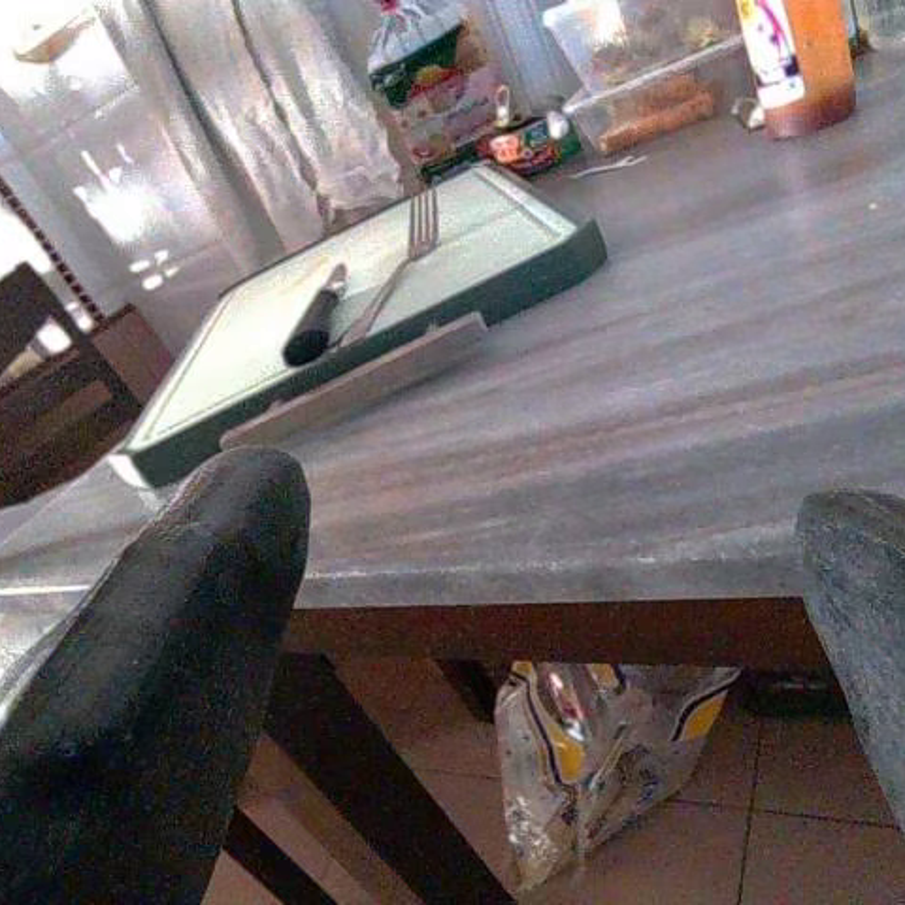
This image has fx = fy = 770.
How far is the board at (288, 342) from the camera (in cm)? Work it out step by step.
Physical size ≈ 26.8 cm
Edge pixels: (143, 415), (556, 208)
Apparent size = sqrt((556 - 143)^2 + (415 - 208)^2) = 462 px
Depth = focal length * physical size / apparent size = 770 * 26.8 / 462 = 44.7 cm
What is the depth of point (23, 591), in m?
0.367
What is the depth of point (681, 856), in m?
0.848
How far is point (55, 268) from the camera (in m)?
1.195
